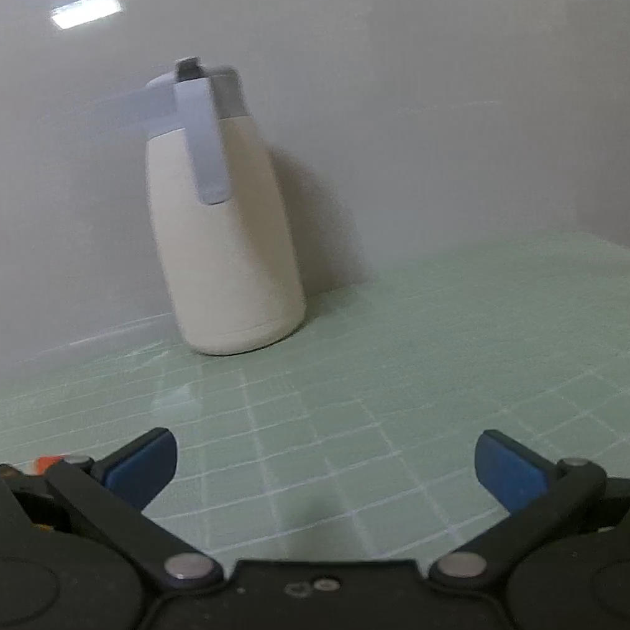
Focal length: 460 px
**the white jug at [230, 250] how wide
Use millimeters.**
Approx. 121 millimeters.

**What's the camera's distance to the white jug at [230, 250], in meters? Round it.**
Approx. 0.38 meters.

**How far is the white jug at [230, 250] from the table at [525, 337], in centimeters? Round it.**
Approx. 25 centimeters.

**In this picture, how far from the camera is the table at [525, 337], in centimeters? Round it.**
Approx. 34 centimeters.

